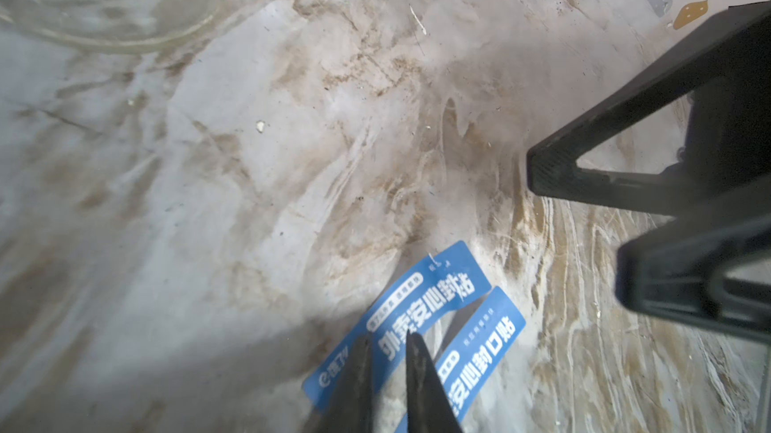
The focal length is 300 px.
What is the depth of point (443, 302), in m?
0.111
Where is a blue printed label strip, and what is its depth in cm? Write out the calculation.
Pixel: (480, 346)
Edges: (454, 338), (496, 366)
Span in the image = √((496 - 454)² + (366 - 338)²) = 50 px
Actual span ≈ 2.0 cm
Depth = focal length × actual span / span in the image = 300 × 2.0 / 50 = 12.0 cm
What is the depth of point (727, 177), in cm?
10.1
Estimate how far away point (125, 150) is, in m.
0.085
